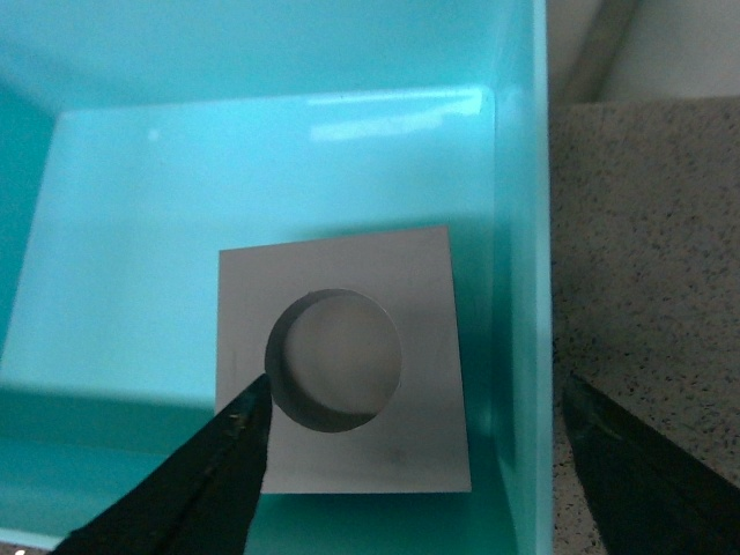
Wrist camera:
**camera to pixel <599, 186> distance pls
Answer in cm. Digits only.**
24

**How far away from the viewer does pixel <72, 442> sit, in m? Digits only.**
0.27

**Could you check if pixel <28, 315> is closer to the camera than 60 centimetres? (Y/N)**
Y

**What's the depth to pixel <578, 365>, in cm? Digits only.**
22

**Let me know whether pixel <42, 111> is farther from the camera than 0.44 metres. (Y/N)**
N

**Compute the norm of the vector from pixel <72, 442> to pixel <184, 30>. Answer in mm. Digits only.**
239

